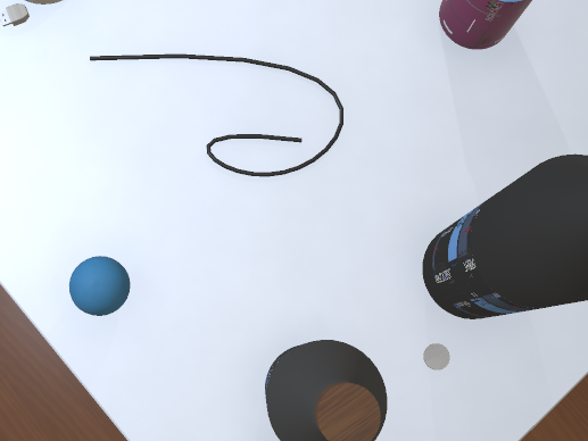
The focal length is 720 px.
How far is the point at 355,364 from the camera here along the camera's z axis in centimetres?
43.6

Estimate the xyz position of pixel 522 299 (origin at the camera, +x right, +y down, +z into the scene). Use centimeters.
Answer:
(15.1, 5.2, 48.2)

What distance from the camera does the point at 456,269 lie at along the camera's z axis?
553 mm

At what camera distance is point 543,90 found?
70.0 centimetres

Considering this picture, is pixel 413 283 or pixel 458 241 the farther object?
pixel 413 283

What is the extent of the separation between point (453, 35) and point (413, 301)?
25.6cm

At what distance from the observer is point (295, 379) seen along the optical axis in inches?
16.90

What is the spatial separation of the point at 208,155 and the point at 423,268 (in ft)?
0.732

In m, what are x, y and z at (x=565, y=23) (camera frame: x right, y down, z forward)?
(0.267, -0.194, 0.714)

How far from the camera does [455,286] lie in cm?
57.4

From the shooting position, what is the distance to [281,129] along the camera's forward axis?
2.234 feet

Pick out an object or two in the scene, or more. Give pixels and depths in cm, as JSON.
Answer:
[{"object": "coin", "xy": [436, 356], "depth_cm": 64.6}, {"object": "bottle", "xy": [334, 407], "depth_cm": 34.3}]

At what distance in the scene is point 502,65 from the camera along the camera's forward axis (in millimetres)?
703

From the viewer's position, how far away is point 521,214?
16.77 inches

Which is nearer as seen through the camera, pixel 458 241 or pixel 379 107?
pixel 458 241

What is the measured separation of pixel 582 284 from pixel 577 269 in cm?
1.3

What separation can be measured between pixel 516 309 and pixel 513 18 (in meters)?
0.272
